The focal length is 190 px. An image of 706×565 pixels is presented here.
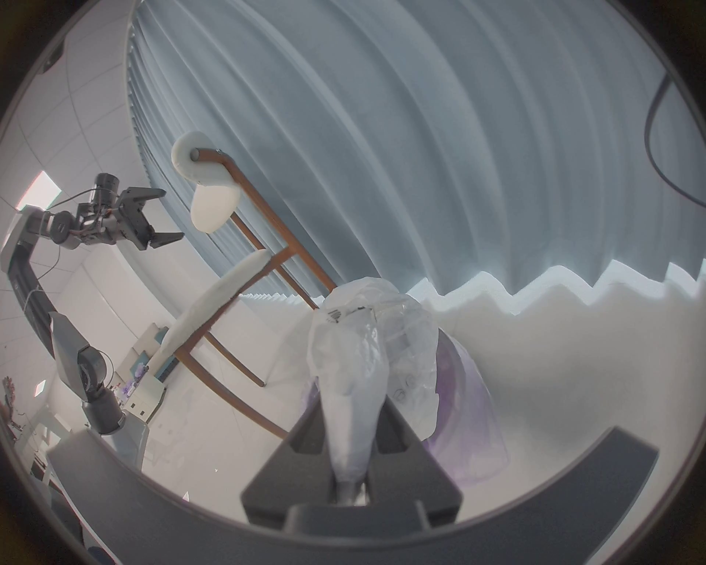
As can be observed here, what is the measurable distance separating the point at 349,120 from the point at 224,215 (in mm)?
521

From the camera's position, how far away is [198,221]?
22.99 inches

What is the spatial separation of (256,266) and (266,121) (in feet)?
1.574

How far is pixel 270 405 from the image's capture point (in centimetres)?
61.5

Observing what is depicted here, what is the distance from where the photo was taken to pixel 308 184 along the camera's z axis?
595 millimetres

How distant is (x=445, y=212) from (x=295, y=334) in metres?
0.858

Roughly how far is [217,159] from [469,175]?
0.552 m

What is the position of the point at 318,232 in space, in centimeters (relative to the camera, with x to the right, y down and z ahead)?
(-12.5, -18.4, 68.2)

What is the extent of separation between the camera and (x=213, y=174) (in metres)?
0.314

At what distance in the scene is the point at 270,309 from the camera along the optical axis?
150.1cm

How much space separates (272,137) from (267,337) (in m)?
1.062

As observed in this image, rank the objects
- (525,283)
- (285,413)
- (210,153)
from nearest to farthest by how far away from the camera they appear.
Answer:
(210,153) < (525,283) < (285,413)

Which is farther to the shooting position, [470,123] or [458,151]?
[458,151]

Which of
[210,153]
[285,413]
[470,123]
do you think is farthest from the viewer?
[285,413]

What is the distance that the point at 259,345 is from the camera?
109.6cm

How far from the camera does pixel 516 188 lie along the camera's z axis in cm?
27.8

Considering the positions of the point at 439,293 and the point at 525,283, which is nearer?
the point at 525,283

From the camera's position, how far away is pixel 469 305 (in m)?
0.505

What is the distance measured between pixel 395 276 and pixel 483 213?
0.351m

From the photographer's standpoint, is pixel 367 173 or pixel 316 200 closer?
pixel 367 173

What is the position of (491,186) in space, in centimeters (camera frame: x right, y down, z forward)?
(26.3, -18.2, 28.9)

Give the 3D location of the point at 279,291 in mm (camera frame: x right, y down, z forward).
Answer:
(-596, 71, 1496)

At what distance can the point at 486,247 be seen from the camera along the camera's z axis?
1.415 feet
